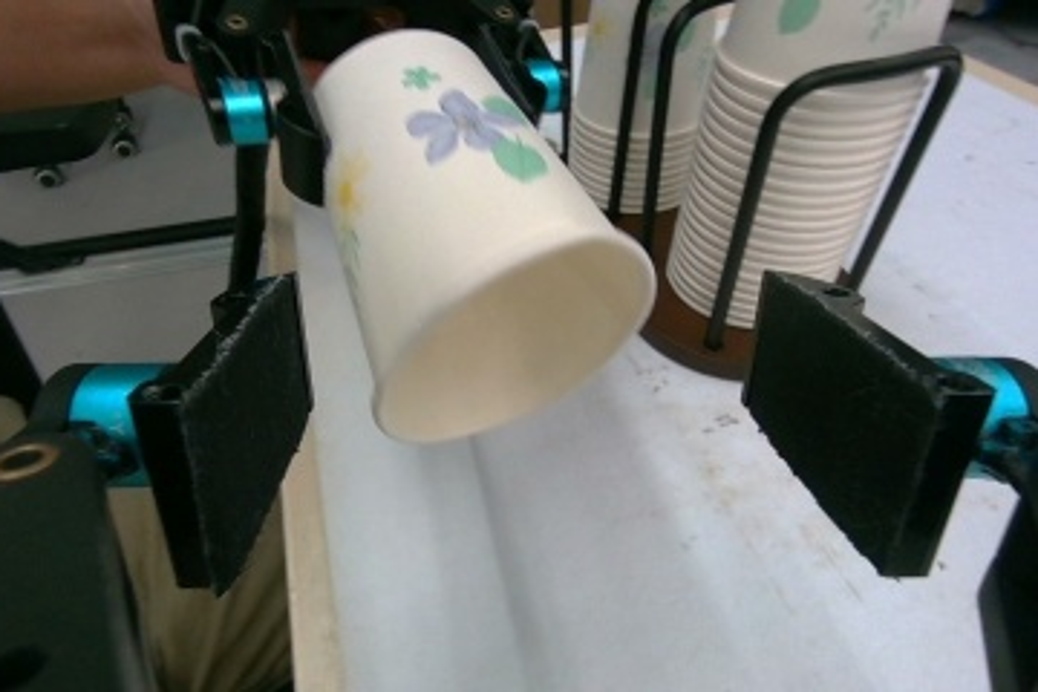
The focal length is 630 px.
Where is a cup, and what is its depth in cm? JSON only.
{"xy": [459, 237], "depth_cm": 11.5}
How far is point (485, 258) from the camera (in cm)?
11.1
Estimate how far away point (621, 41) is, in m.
0.28
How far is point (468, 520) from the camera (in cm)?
22.8
